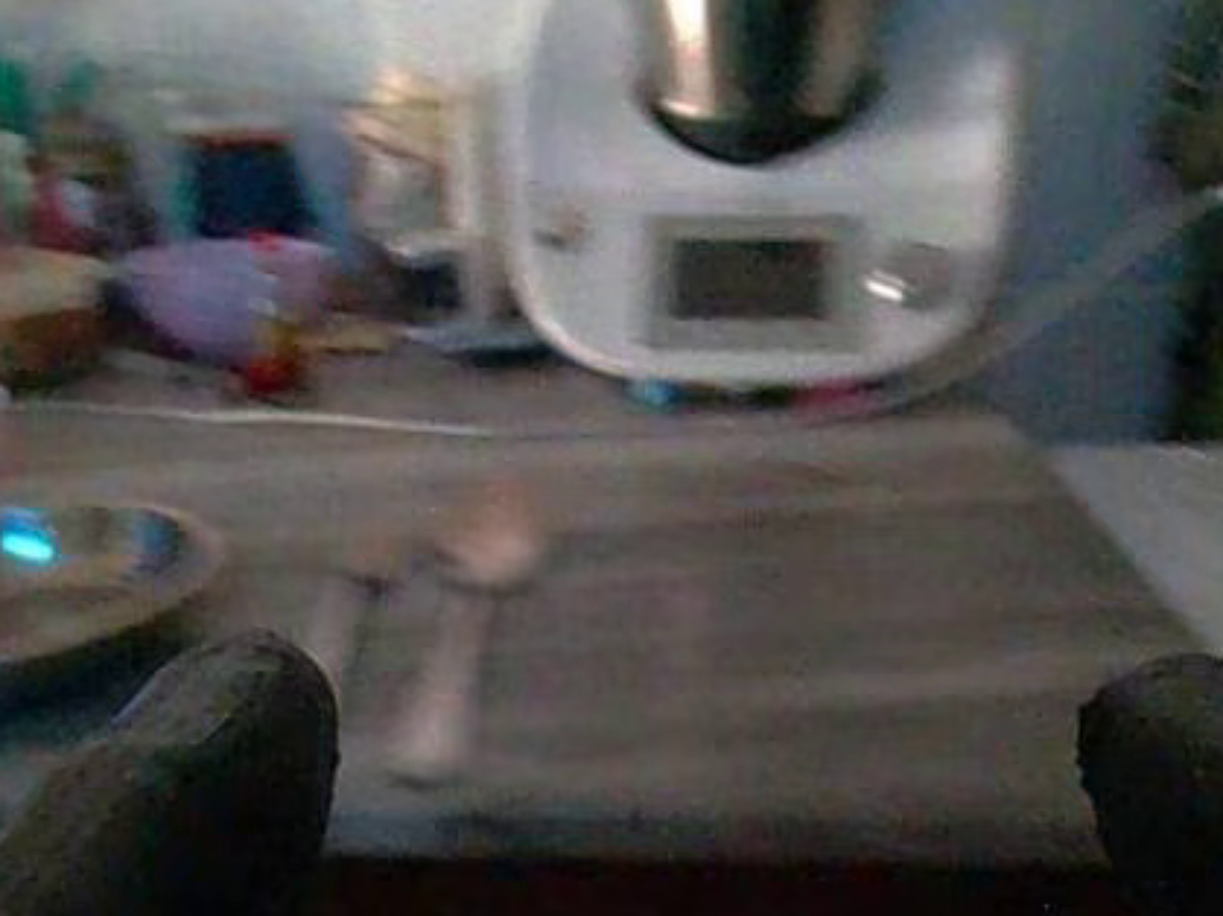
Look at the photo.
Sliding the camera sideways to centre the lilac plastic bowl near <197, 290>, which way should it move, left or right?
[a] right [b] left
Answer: b
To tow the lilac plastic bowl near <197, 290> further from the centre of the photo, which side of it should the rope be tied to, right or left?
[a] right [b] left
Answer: b
